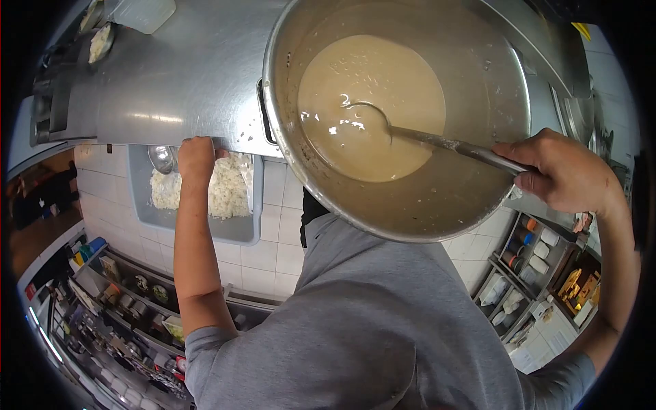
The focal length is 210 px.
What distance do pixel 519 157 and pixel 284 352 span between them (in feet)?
1.127

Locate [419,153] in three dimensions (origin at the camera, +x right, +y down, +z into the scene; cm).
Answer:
(21.0, -11.3, 44.6)

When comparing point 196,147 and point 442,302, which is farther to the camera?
point 196,147

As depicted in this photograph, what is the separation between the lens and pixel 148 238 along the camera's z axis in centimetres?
154.2

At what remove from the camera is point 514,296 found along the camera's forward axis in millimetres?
1422

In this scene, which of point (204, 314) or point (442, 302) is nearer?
point (442, 302)

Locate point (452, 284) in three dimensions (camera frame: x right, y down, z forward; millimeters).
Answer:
(167, 111, 233)

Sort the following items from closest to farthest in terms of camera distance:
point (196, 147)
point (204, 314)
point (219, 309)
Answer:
point (204, 314), point (219, 309), point (196, 147)

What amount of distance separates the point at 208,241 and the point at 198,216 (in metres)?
0.054

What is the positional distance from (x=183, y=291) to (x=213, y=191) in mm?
523

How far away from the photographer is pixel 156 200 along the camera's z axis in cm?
71.7

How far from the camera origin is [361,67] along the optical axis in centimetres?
37.5

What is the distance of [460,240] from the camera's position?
5.750ft

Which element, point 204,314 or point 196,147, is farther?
point 196,147

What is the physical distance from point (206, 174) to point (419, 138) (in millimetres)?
409

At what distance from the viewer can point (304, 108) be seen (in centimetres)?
39.8

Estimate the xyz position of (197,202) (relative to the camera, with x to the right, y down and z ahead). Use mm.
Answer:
(-247, 1, 340)

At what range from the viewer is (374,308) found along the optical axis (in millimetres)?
216

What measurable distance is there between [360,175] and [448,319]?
350 mm

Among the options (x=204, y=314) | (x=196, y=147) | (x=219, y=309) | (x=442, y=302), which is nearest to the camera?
(x=442, y=302)

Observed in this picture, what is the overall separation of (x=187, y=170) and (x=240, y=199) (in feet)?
1.397

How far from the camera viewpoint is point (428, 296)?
0.237 metres

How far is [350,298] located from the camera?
237mm
